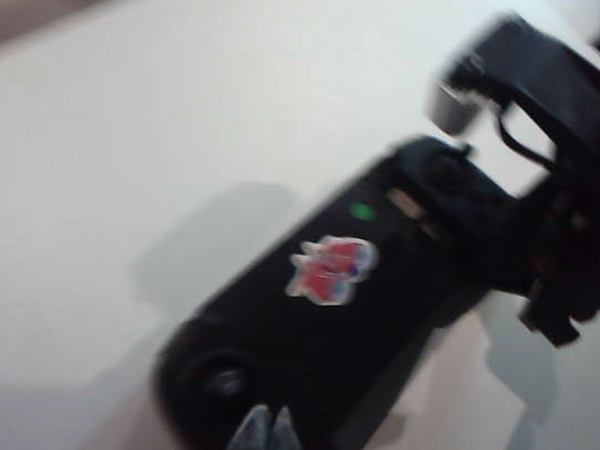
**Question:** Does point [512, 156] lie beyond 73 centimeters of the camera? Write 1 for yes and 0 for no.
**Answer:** 0

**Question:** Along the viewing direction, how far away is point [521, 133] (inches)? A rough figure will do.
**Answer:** Point [521, 133] sits about 15 inches away.

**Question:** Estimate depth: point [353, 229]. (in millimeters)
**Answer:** The camera is 267 millimeters from point [353, 229].

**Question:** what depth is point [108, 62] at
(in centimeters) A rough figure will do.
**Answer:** The camera is 30 centimeters from point [108, 62].

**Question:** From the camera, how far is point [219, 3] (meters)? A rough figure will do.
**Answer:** Roughly 0.35 meters.

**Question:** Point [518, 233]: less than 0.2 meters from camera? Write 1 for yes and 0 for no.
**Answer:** 0

